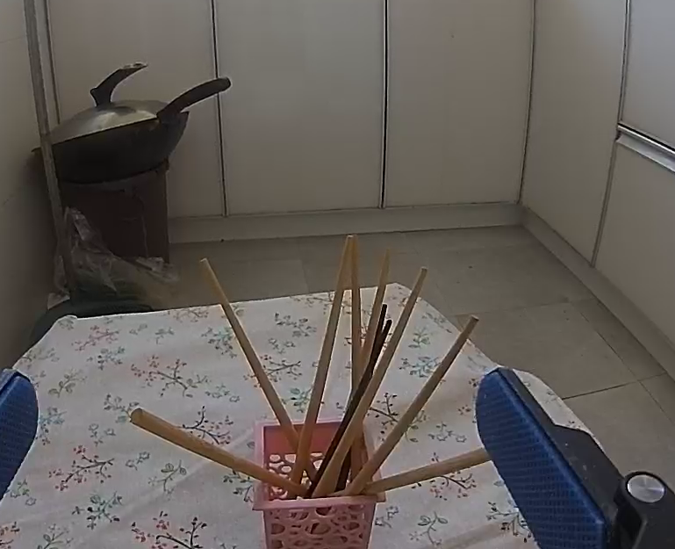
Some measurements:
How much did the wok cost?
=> Can't tell from the photo.
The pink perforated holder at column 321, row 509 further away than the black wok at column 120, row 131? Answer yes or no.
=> No.
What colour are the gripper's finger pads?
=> The gripper's finger pads are blue.
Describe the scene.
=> A pink perforated holder full of wooden and dark sticks stands on a table with a floral cloth, between two blue gripper fingers. Behind it, a lidded dark wok rests on a stand in the corner. Pale cabinets and a tiled floor fill the background.
